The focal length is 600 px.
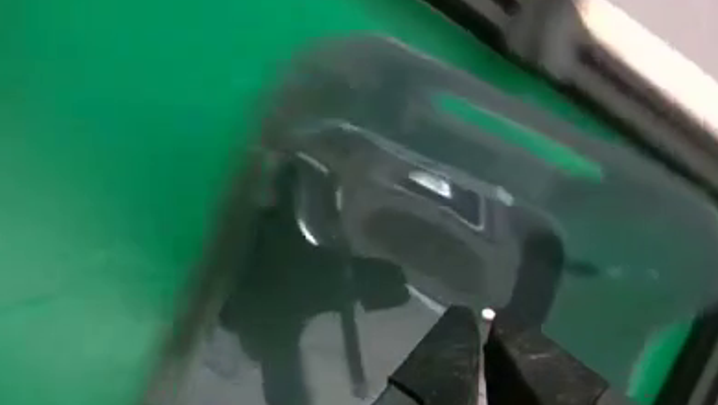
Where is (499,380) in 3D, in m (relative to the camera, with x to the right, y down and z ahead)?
(0.021, 0.026, 0.086)

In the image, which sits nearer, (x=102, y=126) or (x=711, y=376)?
(x=102, y=126)

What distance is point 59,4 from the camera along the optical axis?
211 mm

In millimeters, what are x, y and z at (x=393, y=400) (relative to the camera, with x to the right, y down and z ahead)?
(4, 23, 70)

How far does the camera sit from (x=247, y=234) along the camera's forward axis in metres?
0.218

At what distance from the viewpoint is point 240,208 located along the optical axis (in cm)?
21.8

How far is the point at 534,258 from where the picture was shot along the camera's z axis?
0.698 ft

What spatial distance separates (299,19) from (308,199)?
65 millimetres

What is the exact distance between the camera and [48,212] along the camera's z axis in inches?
8.24

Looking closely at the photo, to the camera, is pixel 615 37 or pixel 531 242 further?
pixel 615 37

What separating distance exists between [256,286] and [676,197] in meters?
0.149

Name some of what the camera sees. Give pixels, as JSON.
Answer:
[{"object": "thin pale crayon", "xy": [485, 398]}]

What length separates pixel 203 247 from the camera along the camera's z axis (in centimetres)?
21.6

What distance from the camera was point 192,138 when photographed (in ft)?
0.709

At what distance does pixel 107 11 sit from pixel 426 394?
0.620ft

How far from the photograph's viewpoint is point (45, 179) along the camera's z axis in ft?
0.687
